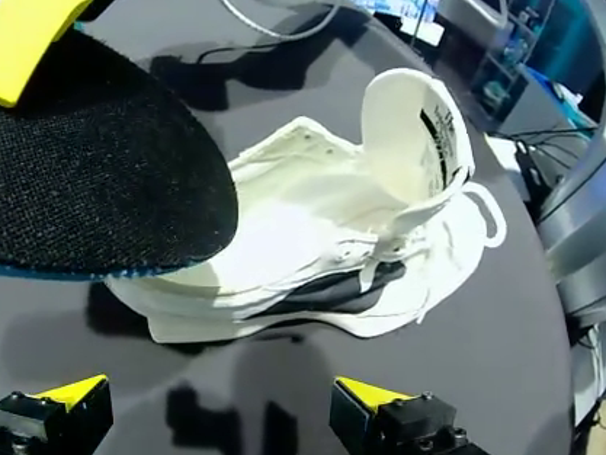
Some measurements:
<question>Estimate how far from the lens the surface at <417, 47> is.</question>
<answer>~87.5 in.</answer>
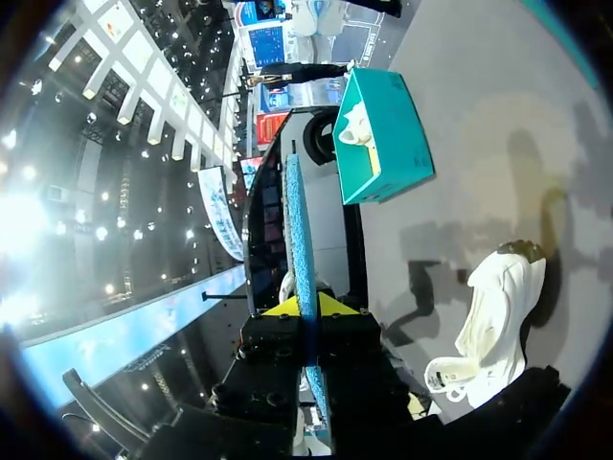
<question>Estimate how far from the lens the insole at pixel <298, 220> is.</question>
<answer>~3.8 in.</answer>
